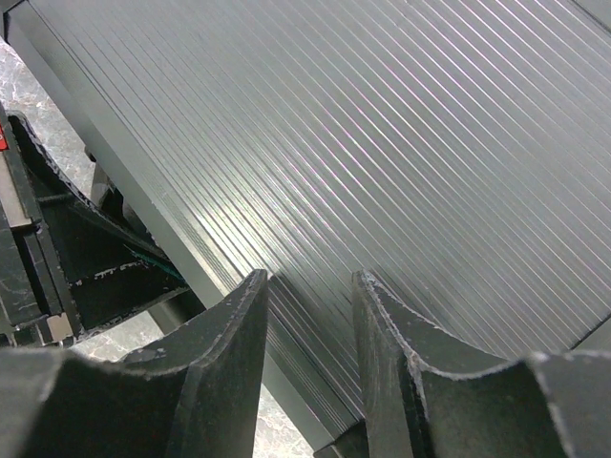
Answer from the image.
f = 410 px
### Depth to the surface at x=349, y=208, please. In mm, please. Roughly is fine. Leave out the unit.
156

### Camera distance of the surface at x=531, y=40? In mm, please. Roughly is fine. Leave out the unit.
156

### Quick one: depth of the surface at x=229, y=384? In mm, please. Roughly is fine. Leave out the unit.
79

